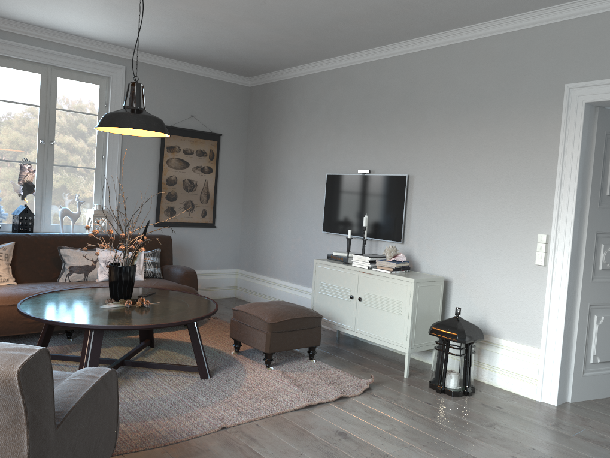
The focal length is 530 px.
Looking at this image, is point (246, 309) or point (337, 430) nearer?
point (337, 430)

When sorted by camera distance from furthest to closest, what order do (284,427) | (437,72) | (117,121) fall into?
(437,72) > (117,121) > (284,427)

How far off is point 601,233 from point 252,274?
12.8ft

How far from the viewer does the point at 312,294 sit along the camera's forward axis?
191 inches

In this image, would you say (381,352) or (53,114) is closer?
(381,352)

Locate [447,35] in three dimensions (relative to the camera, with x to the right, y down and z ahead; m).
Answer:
(1.17, -1.59, 4.34)

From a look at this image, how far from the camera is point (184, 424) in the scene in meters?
2.93

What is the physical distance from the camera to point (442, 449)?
2.87m

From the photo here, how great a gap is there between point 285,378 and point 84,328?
1.39m

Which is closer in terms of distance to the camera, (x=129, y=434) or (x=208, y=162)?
(x=129, y=434)

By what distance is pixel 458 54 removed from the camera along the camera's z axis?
14.2ft

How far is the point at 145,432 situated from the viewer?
2.80 metres

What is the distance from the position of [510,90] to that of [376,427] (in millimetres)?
2613

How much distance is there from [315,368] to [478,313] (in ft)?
4.40

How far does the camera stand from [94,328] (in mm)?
3037

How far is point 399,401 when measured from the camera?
3.53 metres

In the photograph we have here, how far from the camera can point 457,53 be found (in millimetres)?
4331

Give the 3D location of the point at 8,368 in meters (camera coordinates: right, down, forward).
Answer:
(-0.82, 0.39, 1.48)

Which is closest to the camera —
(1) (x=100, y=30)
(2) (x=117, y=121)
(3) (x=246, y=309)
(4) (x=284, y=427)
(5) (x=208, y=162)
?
(4) (x=284, y=427)

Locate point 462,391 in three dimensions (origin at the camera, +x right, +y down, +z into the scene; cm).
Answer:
(110, 113, 371)

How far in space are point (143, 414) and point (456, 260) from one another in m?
2.62

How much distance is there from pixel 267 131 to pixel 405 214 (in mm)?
2350

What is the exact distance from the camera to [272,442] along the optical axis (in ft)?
9.23
